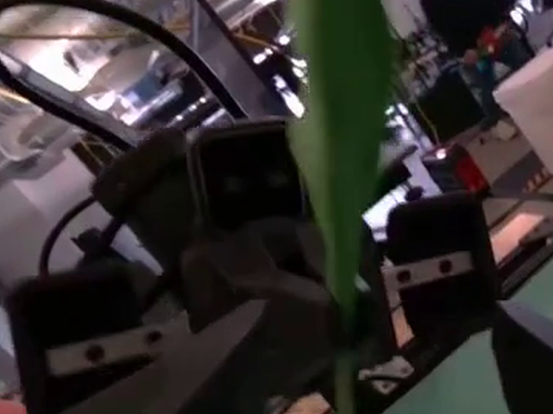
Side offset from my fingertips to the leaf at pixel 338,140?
It comes to 1.1 centimetres to the left.
